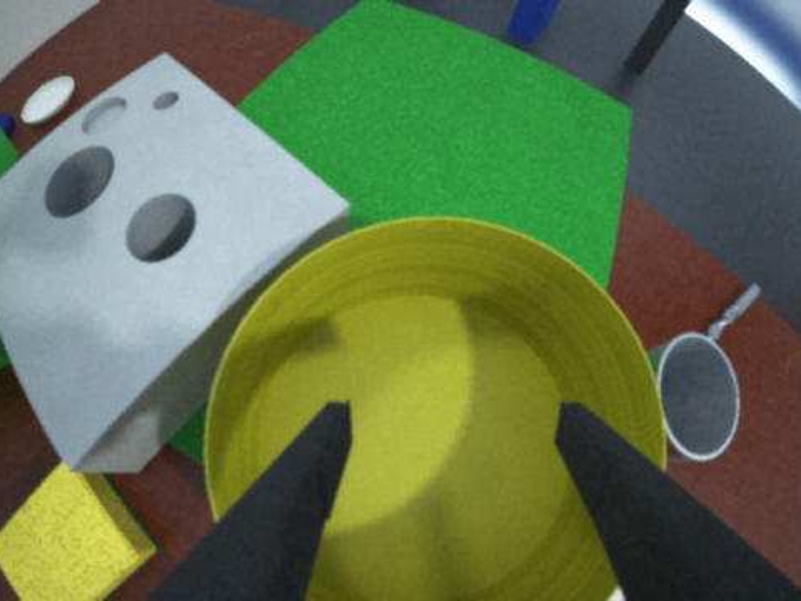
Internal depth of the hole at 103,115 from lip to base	0.008 m
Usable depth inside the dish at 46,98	0.007 m
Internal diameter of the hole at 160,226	0.037 m
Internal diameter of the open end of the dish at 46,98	0.058 m
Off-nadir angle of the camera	23°
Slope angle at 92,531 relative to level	0°
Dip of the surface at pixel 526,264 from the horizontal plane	90°
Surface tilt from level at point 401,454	0°
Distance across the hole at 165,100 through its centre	0.017 m
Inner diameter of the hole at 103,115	0.032 m
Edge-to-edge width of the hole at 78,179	0.048 m
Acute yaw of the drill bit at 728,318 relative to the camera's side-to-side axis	27°
